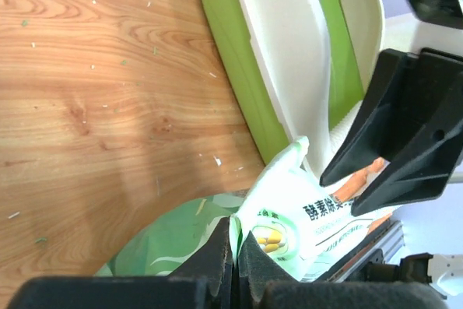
**Question:** the bag at pixel (302, 222) less than 100 mm from the end effector fingertips
Answer yes or no.
**Answer:** Yes.

